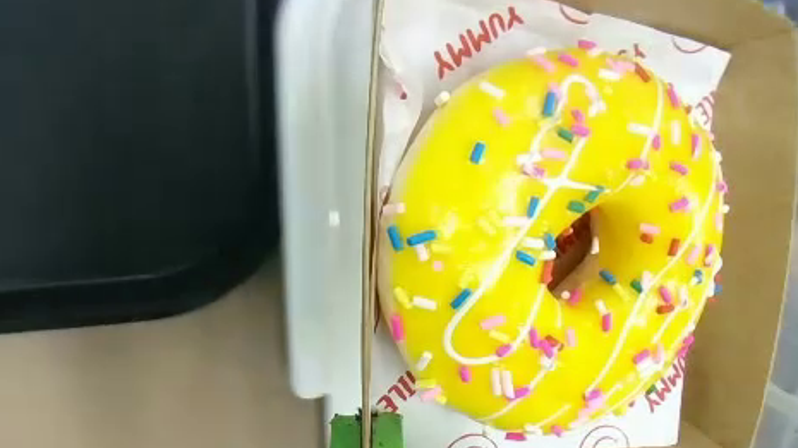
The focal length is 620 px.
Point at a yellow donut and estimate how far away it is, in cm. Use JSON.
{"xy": [562, 134], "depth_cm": 10.9}
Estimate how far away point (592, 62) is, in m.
0.114
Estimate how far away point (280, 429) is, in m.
0.267
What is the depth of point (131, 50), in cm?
20.5
